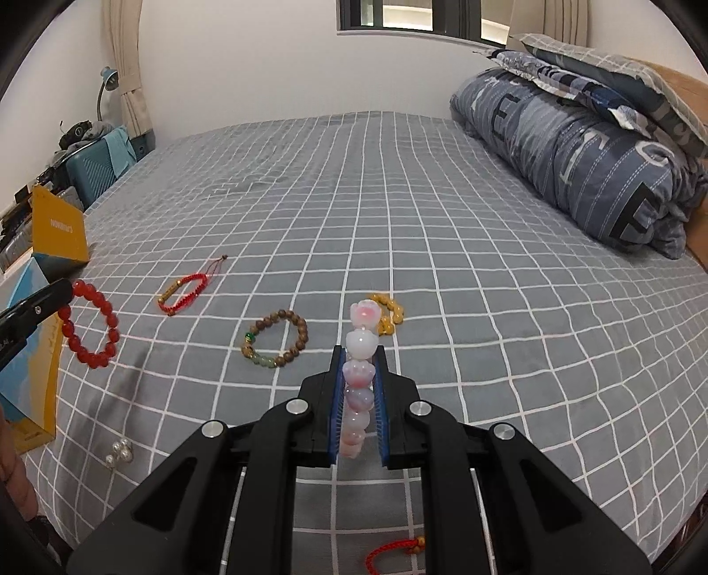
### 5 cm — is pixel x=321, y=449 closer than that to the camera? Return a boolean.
False

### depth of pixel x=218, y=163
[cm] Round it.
73 cm

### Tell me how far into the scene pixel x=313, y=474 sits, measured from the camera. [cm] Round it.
15 cm

